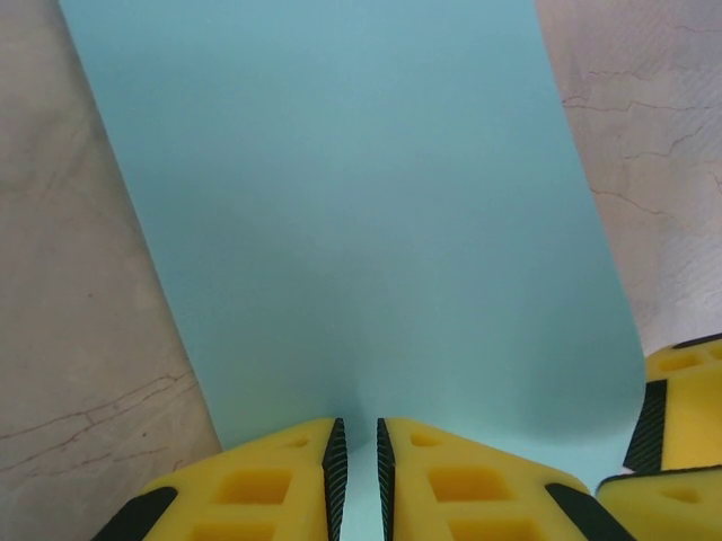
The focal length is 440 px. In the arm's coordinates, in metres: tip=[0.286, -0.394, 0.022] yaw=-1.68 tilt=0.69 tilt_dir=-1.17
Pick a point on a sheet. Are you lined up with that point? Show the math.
Sheet: pixel (361, 225)
Going straight down, the gripper lands at: (349, 433)
Offset right in the image: about 0.002 m
Offset up in the image: about 0.045 m
Image right, in the arm's axes = (cos(yaw), sin(yaw)) = (cos(-1.68), sin(-1.68)) = (-0.109, -0.994)
Image up, in the arm's axes = (-sin(yaw), cos(yaw)) = (0.994, -0.109)
Move = offset right * image right + offset up * image up = 0.002 * (-0.109, -0.994) + 0.045 * (0.994, -0.109) = (0.045, -0.007) m
New position = tip + move = (0.286, -0.394) + (0.045, -0.007) = (0.331, -0.401) m
Length of the move = sqrt(0.045^2 + (-0.007)^2) = 0.046 m
Lined up (within 0.02 m)? 0.046 >= 0.02, so no
